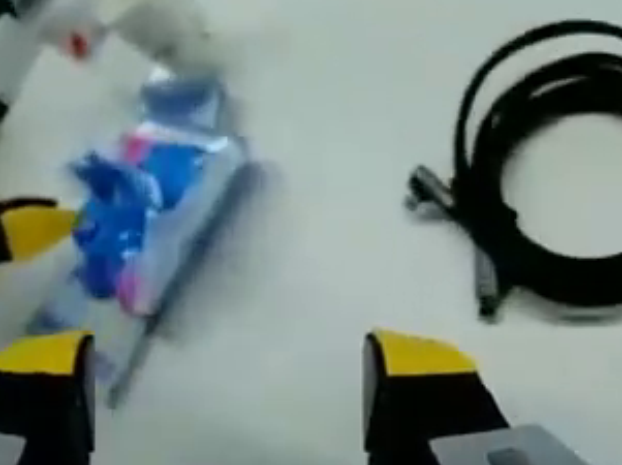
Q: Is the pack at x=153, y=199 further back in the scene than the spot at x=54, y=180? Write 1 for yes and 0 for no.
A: 0
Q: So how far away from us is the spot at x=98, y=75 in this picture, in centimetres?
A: 43.2 cm.
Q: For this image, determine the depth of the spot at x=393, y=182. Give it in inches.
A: 7.7 in.
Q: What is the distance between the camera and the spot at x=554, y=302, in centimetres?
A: 14.1 cm.
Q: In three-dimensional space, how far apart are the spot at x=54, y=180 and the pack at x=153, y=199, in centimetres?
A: 26.2 cm.
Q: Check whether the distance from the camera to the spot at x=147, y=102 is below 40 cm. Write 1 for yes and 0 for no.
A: 1
